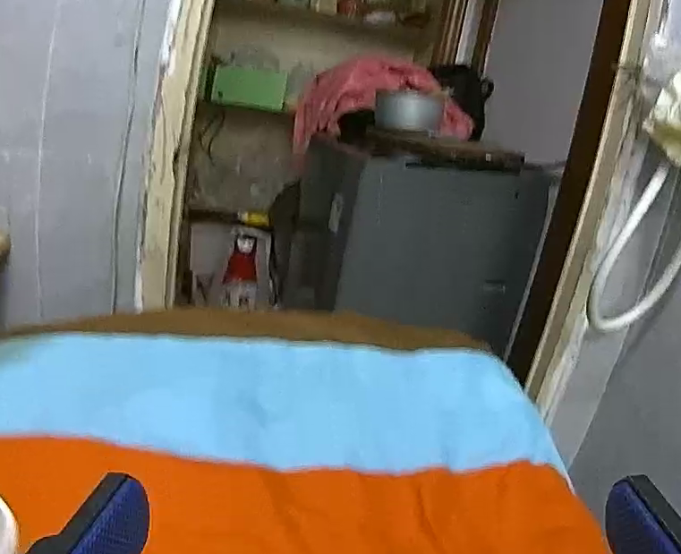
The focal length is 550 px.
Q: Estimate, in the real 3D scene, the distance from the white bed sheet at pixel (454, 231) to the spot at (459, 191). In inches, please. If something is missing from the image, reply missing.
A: missing
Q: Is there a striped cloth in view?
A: yep
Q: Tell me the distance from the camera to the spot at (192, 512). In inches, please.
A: 12.0
